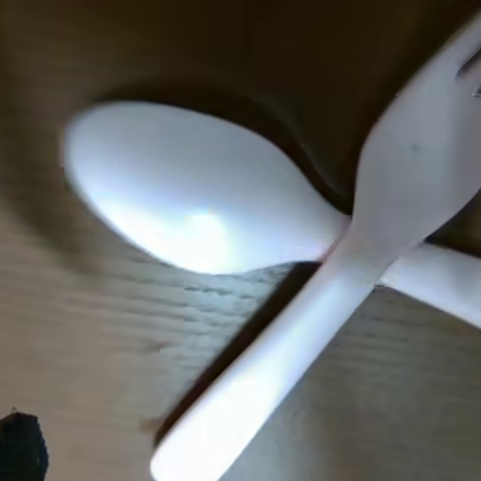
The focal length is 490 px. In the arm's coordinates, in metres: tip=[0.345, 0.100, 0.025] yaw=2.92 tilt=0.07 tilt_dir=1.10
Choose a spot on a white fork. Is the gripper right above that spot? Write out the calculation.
White fork: pixel (450, 129)
Spot straight below the gripper: (257, 339)
Offset right in the picture ≈ 0.038 m
Offset up in the picture ≈ 0.053 m
Picture right, in the arm's axes = (cos(yaw), sin(yaw)) = (cos(2.92), sin(2.92)) = (-0.976, 0.220)
Picture up, in the arm's axes = (-sin(yaw), cos(yaw)) = (-0.220, -0.976)
Move = offset right * picture right + offset up * picture up = 0.038 * (-0.976, 0.220) + 0.053 * (-0.220, -0.976) = (-0.049, -0.043) m
Goal = tip + move = (0.345, 0.100) + (-0.049, -0.043) = (0.296, 0.057) m
Length of the move = sqrt((-0.049)^2 + (-0.043)^2) = 0.065 m
Lined up (within 0.02 m)? 0.065 >= 0.02, so no
